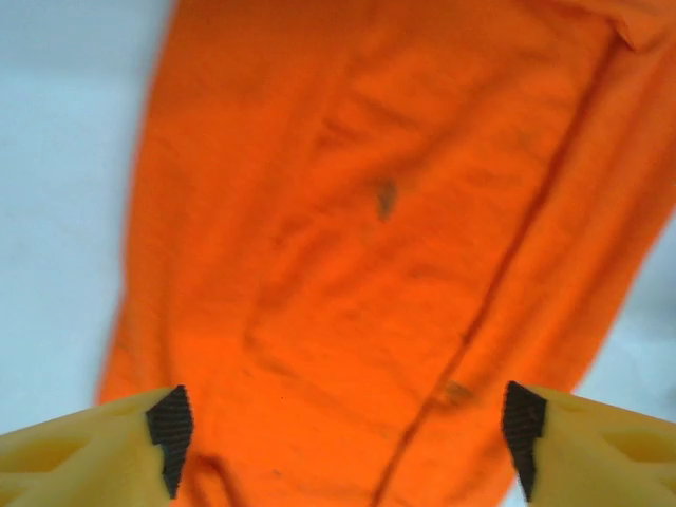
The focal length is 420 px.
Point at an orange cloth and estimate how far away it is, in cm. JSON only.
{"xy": [402, 203], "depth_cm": 20.1}
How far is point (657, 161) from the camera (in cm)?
21.6
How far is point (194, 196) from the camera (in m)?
0.184
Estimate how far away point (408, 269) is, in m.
0.211
